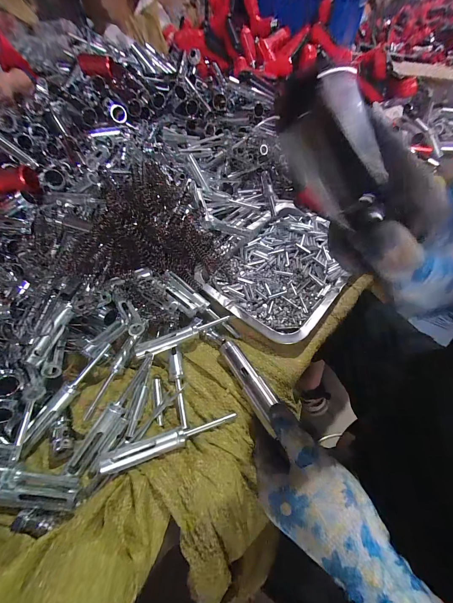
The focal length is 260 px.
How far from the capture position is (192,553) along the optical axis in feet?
0.671

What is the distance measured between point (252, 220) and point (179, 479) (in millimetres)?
379

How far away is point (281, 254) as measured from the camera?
40.1 centimetres

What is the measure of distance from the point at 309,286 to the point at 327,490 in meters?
0.246

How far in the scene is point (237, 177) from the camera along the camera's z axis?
0.511 m

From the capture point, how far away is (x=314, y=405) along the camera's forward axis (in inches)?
29.94

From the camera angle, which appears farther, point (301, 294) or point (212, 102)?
point (212, 102)

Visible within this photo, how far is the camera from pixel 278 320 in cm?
33.7

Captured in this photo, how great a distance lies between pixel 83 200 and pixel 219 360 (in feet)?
0.982

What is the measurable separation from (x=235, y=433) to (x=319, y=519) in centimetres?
10.7

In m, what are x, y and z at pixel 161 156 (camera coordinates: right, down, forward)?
(-0.115, -0.257, 0.452)

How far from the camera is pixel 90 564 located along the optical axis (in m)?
0.171

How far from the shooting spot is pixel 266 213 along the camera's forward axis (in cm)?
45.0

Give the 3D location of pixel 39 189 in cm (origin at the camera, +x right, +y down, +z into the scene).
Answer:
(-28.3, -17.0, 38.7)

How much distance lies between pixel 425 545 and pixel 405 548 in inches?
0.93

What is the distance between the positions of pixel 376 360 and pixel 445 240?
0.353 meters

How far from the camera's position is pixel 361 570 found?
0.516 feet

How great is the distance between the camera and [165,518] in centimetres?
21.7

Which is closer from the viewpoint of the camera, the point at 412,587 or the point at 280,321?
the point at 412,587

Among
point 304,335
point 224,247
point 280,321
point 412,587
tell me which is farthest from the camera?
point 224,247

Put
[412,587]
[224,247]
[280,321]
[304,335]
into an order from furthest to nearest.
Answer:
[224,247]
[280,321]
[304,335]
[412,587]

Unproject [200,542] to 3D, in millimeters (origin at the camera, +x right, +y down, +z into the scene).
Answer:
(-21, 196, 208)
